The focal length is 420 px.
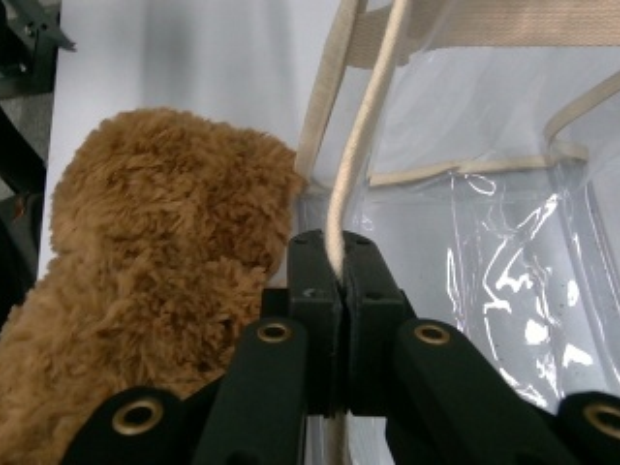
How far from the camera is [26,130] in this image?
45.87 inches

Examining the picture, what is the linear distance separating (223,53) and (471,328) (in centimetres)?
29.3

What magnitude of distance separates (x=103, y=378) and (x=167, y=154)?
0.344ft

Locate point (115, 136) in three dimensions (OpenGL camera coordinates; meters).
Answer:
(-0.097, 0.048, -0.204)

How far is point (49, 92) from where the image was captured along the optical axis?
3.895ft

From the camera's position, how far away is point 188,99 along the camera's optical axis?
0.35 m

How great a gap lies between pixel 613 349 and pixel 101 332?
0.28 m

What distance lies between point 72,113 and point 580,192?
400 millimetres

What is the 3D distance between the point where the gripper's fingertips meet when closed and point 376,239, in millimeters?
190

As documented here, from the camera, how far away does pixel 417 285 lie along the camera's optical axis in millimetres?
285

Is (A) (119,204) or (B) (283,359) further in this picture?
(A) (119,204)

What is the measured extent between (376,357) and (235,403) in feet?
0.11

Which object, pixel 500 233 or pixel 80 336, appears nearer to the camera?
pixel 80 336

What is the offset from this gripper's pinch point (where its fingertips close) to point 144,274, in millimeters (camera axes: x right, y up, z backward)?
(-71, -11, -57)

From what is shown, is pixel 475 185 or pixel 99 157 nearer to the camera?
pixel 99 157

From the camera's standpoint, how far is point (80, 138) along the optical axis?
342 mm

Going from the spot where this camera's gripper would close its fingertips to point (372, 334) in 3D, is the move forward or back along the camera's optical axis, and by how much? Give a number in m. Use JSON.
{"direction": "back", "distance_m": 0.033}

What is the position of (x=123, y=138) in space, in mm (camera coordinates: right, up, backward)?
(-92, 46, -202)

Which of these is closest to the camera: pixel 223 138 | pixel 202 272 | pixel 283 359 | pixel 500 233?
pixel 283 359

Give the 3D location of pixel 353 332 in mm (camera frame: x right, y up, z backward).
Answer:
(8, -19, -80)

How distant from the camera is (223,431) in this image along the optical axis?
5.2 cm

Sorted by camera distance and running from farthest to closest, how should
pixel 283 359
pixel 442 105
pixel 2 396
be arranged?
1. pixel 442 105
2. pixel 2 396
3. pixel 283 359

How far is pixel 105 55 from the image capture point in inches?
14.47

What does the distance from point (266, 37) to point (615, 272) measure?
31.4cm

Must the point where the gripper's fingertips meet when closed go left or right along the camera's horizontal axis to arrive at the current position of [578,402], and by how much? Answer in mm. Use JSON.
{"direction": "right", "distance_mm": 35}

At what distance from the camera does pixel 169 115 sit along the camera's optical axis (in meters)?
0.22

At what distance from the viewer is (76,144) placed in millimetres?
341
